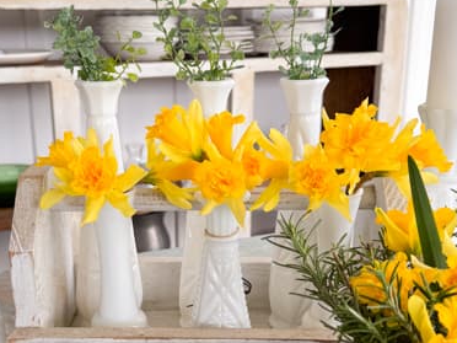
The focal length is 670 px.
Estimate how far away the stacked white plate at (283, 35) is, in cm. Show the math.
Edge pixels: (254, 47), (325, 18)
Real span: about 21.7 cm
Span in the image = sqrt((325 - 254)^2 + (47 - 18)^2) = 77 px
Depth = focal length * real span / span in the image = 670 * 21.7 / 77 = 188.8 cm
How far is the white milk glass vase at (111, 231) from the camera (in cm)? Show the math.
Edge pixels: (92, 82), (113, 327)
Real span: about 27.4 cm
Span in the image = sqrt((113 - 92)^2 + (327 - 82)^2) = 246 px
Depth = focal length * real span / span in the image = 670 * 27.4 / 246 = 74.6 cm
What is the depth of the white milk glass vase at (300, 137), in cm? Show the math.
Edge pixels: (304, 78), (289, 329)
Real span: about 28.0 cm
Span in the image = sqrt((304 - 289)^2 + (329 - 78)^2) = 251 px
Depth = focal length * real span / span in the image = 670 * 28.0 / 251 = 74.7 cm
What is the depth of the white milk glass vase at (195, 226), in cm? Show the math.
Edge pixels: (201, 81), (190, 318)
Real span: about 27.4 cm
Span in the image = sqrt((201 - 190)^2 + (318 - 81)^2) = 237 px
Depth = focal length * real span / span in the image = 670 * 27.4 / 237 = 77.5 cm
